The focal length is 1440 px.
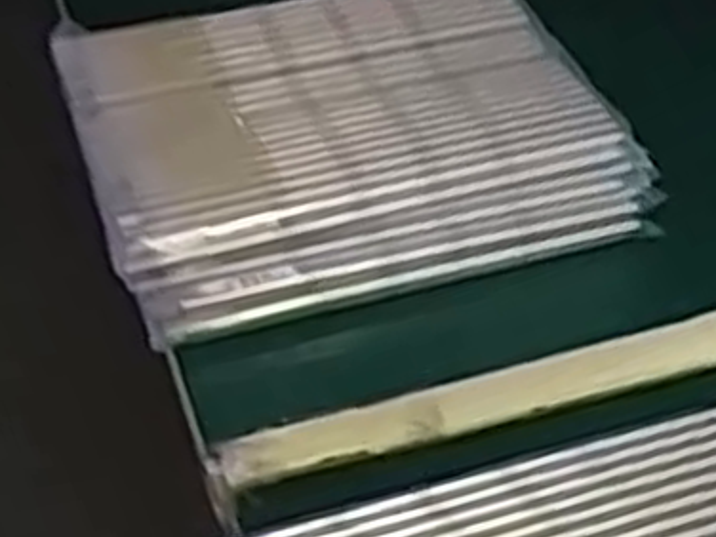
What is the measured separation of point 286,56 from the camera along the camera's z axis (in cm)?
73.1

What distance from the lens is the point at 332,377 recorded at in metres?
0.695

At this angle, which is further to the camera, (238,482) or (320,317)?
(320,317)

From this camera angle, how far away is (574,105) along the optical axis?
0.703 metres

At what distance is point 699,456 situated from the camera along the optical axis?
57.7 centimetres

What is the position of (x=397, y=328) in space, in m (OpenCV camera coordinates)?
(0.019, 0.029, 0.689)

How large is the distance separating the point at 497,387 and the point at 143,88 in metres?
0.238

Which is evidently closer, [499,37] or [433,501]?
[433,501]

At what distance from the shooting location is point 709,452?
579 mm

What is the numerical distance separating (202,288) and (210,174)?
0.052m

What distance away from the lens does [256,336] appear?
2.217 ft

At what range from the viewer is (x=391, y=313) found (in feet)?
2.248

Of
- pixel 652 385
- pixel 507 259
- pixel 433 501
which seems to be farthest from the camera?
pixel 507 259

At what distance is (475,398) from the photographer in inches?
24.57

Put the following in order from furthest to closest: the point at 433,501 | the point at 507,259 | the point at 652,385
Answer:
the point at 507,259
the point at 652,385
the point at 433,501

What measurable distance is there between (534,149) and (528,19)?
9.3 centimetres

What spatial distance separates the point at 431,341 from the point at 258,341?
0.084 m

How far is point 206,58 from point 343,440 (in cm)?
22.6

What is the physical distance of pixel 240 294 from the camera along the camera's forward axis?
2.174 feet

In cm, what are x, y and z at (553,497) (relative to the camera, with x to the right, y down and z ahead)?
(7.8, 9.2, 56.9)

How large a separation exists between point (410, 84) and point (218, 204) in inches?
5.61

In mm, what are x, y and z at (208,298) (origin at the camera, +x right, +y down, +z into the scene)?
(-67, 13, 658)

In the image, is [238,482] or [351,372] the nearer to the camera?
[238,482]
